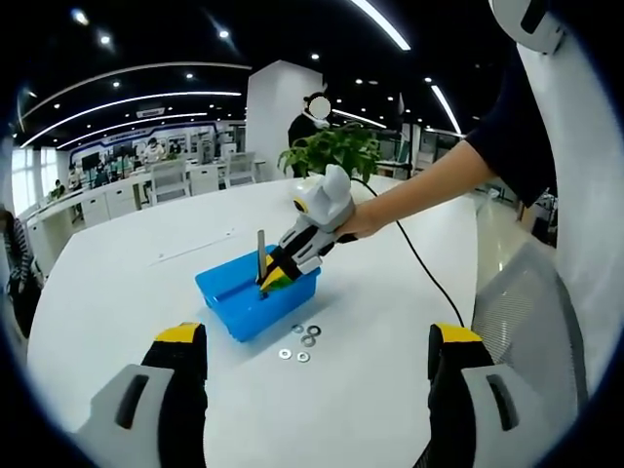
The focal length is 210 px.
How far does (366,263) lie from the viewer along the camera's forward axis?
1.435 ft

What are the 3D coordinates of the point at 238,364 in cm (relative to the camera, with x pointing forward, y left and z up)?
(20.4, 9.6, -16.0)

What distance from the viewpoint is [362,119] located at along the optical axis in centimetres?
474.6

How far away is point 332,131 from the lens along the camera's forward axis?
0.796 m

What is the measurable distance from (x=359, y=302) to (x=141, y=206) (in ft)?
11.764

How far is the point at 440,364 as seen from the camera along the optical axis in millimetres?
65

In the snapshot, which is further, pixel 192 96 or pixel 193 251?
pixel 192 96

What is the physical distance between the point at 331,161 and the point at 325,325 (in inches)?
23.58

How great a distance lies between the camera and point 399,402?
0.524ft

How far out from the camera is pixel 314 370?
20.7 centimetres

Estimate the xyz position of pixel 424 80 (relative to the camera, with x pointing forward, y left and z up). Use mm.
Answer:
(2762, -2117, 3021)

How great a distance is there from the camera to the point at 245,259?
34.2 cm

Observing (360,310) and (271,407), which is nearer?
(271,407)

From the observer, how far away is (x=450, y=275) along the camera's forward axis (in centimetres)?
39.4

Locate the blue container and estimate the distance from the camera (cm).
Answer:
[229, 305], 29.4 cm

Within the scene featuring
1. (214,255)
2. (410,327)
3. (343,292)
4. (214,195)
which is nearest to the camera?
(410,327)

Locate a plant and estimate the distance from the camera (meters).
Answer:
[331, 150], 0.687 meters

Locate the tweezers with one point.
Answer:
(261, 250)

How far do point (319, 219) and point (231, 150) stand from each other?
3.699 m

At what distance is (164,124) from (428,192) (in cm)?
623.3
